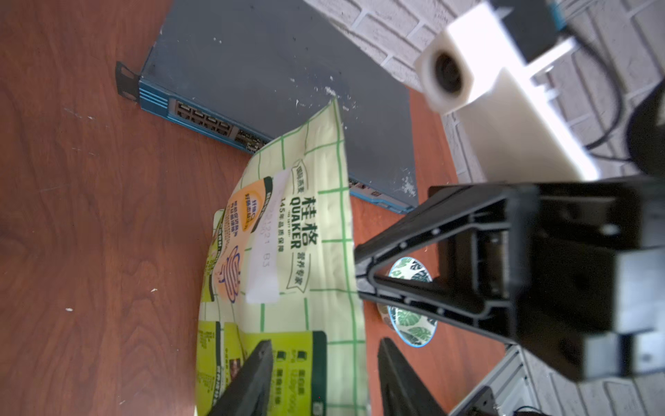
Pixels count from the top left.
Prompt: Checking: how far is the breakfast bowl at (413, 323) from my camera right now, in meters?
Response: About 0.376m.

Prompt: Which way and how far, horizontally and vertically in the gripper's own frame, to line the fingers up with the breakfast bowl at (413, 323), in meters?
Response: 0.139m right, 0.229m down.

